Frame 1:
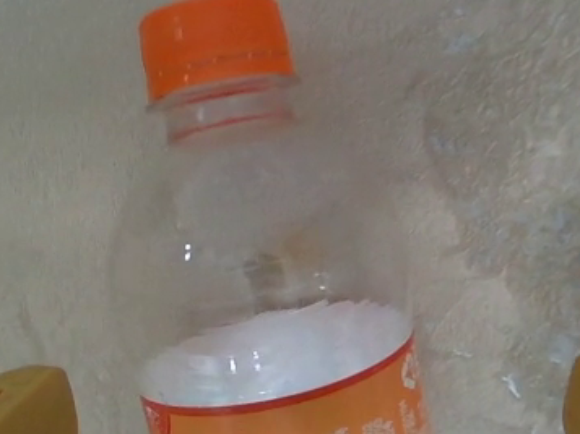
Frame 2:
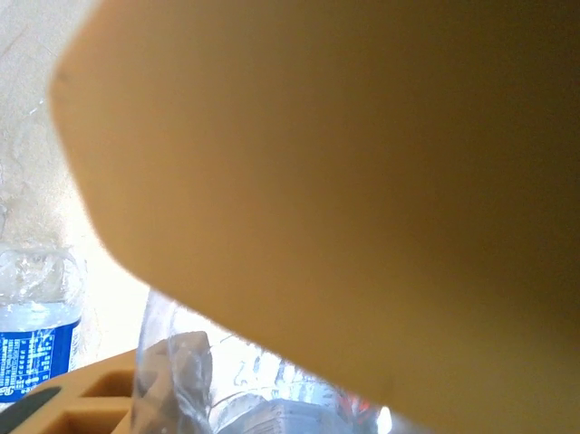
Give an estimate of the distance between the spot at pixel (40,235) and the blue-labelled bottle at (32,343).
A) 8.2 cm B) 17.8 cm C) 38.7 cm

A) 8.2 cm

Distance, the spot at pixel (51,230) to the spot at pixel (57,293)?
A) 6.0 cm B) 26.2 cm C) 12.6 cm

A) 6.0 cm

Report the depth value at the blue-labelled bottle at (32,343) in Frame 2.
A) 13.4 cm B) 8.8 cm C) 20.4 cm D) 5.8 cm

C) 20.4 cm

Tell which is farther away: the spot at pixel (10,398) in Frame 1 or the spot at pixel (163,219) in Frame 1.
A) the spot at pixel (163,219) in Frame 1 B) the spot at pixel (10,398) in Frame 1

A) the spot at pixel (163,219) in Frame 1

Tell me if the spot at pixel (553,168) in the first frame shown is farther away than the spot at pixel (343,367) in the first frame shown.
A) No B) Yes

B) Yes

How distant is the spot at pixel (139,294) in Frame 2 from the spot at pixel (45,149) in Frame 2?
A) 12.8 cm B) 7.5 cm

A) 12.8 cm

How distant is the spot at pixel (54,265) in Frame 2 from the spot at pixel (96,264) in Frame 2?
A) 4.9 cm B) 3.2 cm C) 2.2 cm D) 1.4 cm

A) 4.9 cm

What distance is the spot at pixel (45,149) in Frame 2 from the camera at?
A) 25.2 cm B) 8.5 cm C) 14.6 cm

A) 25.2 cm

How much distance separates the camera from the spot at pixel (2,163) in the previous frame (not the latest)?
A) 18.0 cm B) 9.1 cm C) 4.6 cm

A) 18.0 cm

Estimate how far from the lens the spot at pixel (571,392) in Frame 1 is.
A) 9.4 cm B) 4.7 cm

A) 9.4 cm

